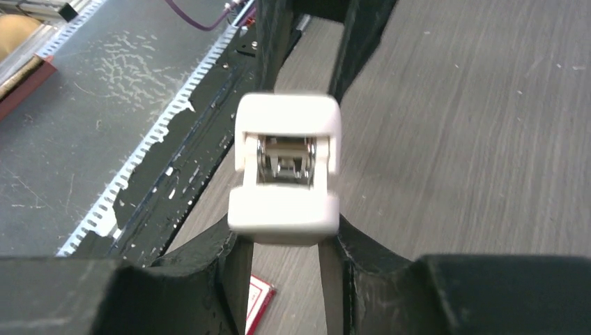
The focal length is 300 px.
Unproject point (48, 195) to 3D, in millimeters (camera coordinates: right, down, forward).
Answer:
(-333, 33, 407)

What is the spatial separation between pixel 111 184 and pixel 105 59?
26.8 cm

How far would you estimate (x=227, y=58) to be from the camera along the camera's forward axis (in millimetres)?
454

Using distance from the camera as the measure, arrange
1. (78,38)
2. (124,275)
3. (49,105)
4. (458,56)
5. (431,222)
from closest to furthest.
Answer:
(124,275) < (431,222) < (458,56) < (49,105) < (78,38)

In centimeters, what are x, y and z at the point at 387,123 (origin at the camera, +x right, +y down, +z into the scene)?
(11.0, -5.4, 34.6)

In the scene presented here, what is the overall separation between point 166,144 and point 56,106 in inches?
9.87

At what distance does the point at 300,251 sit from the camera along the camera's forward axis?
0.30 m

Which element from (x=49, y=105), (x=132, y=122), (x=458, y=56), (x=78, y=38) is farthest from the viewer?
(x=78, y=38)

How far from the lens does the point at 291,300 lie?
0.28m

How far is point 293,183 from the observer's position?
7.9 cm

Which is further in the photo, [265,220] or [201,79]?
[201,79]

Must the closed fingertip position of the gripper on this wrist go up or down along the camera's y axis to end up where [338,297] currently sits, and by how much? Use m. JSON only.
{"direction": "down", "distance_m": 0.017}

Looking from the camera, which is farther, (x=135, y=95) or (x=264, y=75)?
(x=135, y=95)

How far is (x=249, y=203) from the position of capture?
7.3 cm

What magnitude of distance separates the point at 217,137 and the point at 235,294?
0.32m

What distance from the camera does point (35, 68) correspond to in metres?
0.51

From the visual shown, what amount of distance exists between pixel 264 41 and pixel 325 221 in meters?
0.10

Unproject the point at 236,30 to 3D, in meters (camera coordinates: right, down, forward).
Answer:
(-0.089, -0.227, 0.483)

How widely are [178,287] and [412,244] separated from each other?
0.27 m

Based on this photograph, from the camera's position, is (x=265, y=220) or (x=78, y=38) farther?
(x=78, y=38)

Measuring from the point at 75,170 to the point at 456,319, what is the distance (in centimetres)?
50.1

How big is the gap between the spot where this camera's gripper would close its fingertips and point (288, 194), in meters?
0.08

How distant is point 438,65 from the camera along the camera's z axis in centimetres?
36.8

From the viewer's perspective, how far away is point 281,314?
0.912ft

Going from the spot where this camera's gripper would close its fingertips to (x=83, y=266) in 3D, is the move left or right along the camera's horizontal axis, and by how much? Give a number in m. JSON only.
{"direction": "left", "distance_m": 0.020}

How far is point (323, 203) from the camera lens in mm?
72

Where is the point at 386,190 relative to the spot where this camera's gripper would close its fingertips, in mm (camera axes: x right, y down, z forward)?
(100, 1, 161)
